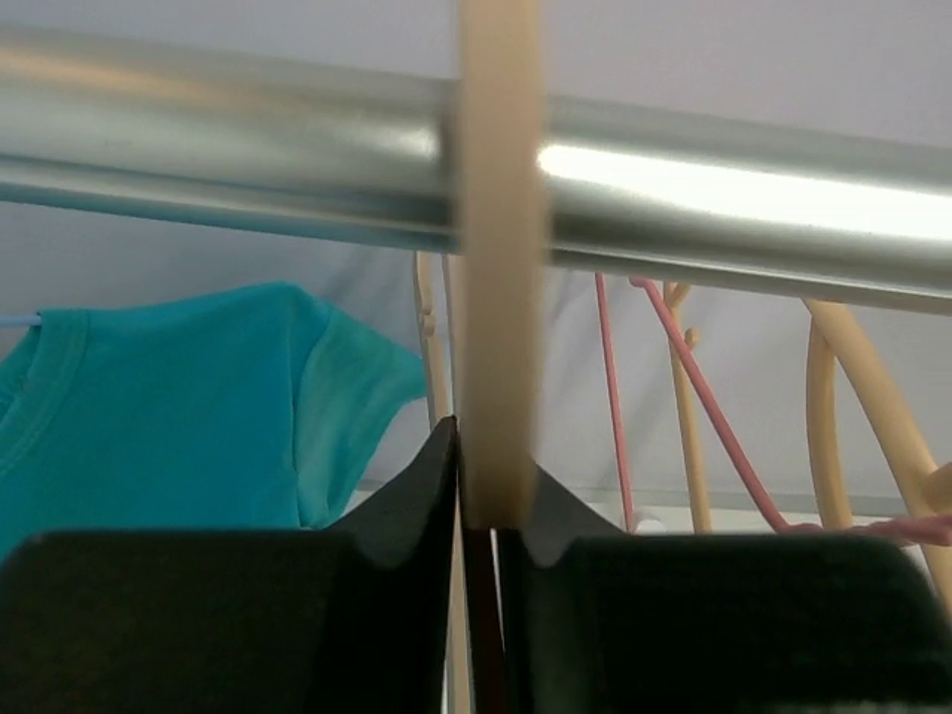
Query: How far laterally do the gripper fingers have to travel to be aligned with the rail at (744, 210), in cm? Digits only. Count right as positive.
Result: 4.5
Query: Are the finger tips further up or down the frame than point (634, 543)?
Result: up
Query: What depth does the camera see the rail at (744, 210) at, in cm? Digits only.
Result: 9.4
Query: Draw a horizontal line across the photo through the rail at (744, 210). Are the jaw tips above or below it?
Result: below
